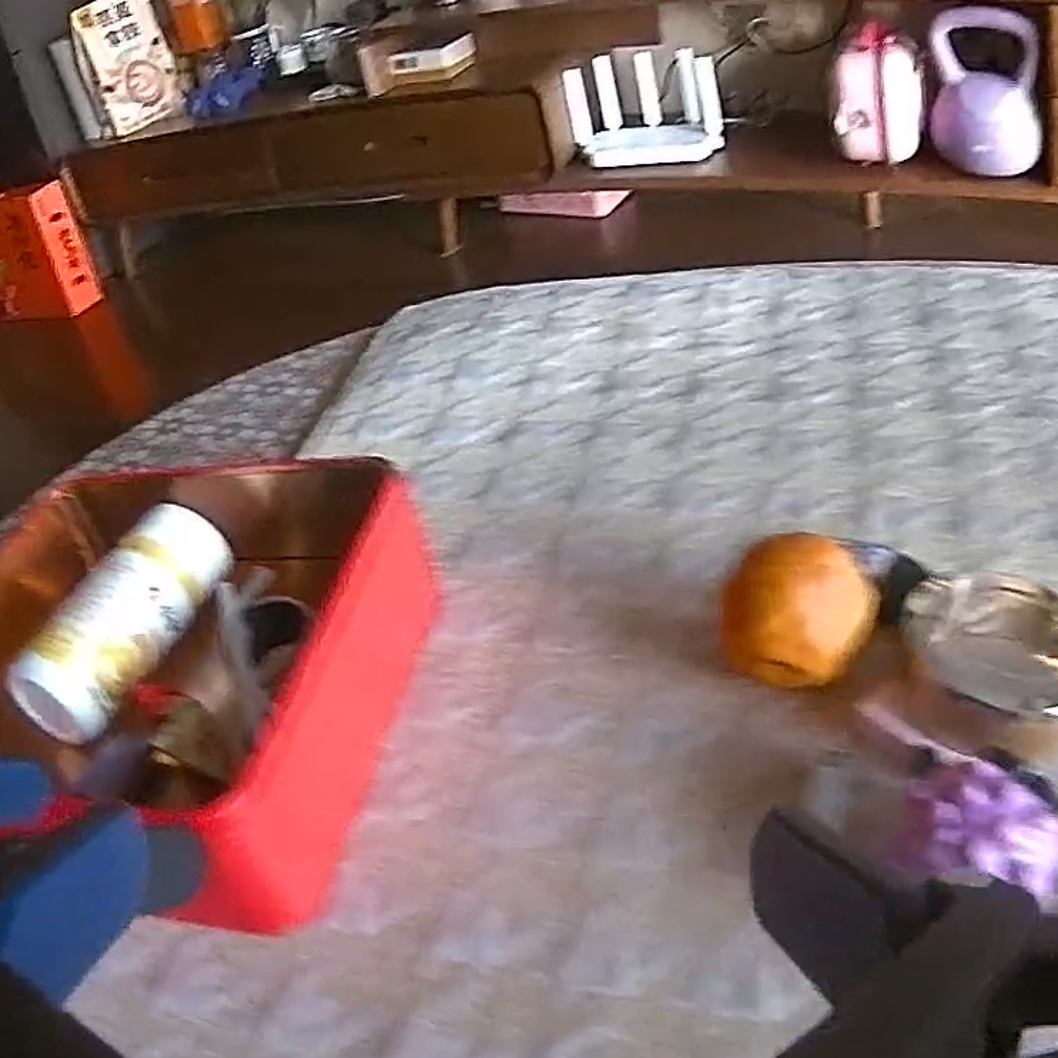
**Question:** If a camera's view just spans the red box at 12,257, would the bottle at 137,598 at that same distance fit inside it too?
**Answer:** yes

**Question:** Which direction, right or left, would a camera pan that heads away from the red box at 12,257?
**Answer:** right

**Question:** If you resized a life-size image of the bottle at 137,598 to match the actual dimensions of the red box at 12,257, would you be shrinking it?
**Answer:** no

